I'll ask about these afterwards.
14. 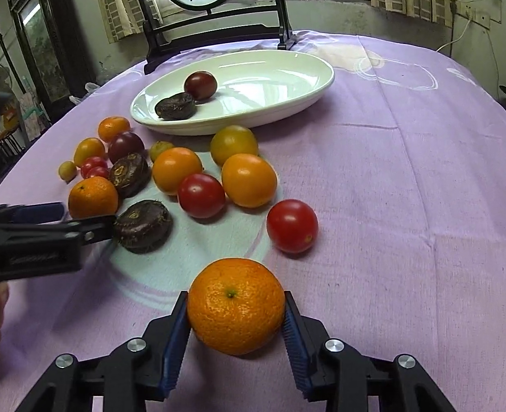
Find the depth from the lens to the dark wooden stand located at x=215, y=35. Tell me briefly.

50.1 cm.

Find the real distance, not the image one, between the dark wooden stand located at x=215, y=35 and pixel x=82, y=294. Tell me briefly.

I get 60.0 cm.

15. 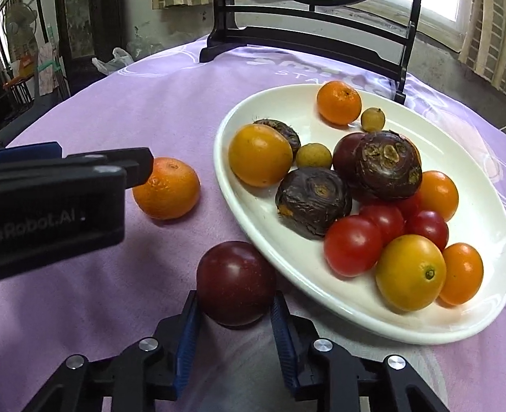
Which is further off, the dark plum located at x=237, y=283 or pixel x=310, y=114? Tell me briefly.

Farther: pixel x=310, y=114

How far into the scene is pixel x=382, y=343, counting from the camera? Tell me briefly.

Looks like 10.7 cm.

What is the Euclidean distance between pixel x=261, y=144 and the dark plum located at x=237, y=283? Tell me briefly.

~7.7 cm

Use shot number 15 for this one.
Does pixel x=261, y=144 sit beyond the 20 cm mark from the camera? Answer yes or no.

no

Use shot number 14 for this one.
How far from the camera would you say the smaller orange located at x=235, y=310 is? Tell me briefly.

Looks like 8.8 cm.

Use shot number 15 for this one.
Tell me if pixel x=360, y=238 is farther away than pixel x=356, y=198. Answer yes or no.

no

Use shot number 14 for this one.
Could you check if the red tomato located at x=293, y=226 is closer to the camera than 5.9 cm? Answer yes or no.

no

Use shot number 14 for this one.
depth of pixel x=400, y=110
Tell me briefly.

Around 24.6 cm.

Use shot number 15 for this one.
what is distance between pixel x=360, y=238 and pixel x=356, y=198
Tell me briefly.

It comes to 4.6 cm.

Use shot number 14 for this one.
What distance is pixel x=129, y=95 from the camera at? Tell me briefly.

Depth: 40.9 cm.

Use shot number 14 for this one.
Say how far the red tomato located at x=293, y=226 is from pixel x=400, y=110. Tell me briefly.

roughly 23.1 cm

